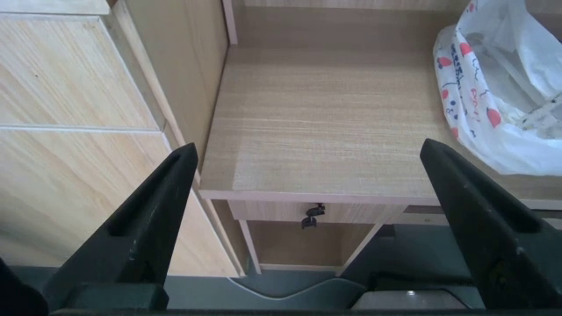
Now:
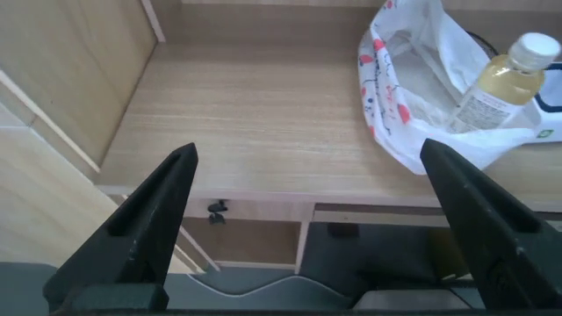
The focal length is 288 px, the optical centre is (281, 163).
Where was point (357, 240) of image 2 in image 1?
[397, 241]
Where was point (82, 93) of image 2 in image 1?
[191, 97]
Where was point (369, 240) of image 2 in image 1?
[407, 241]
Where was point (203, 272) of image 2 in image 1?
[244, 275]
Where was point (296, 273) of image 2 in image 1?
[337, 275]
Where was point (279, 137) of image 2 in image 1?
[374, 140]
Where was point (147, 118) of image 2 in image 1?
[238, 121]
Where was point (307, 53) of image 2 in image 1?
[381, 56]
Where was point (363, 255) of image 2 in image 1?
[403, 256]
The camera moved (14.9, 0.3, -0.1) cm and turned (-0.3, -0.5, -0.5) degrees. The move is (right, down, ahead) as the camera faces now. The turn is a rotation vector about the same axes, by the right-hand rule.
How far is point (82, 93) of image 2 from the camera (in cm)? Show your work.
In image 1: (191, 97)
Lens distortion: small
Without the rotation = (191, 97) rotated by (0.3, 0.5, 0.5) degrees = (194, 95)
Shift in x = 194 - 82 = 112 px
Pixels from centre = 194 - 281 = -87 px
Depth = (focal length · move right - pixels from centre · move ahead) / shift = (288 · 14.9 - (-87) · (-0.1)) / 112 = (4291.2 - 8.7) / 112 = 4282.5 / 112 = 38.2 cm
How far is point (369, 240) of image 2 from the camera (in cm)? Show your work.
In image 1: (407, 241)
Lens distortion: small
Without the rotation = (407, 241) rotated by (0.3, 0.5, 0.5) degrees = (409, 241)
Shift in x = 409 - 369 = 40 px
Pixels from centre = 409 - 281 = 128 px
Depth = (focal length · move right - pixels from centre · move ahead) / shift = (288 · 14.9 - 128 · (-0.1)) / 40 = (4291.2 - (-12.8)) / 40 = 4304 / 40 = 107.6 cm
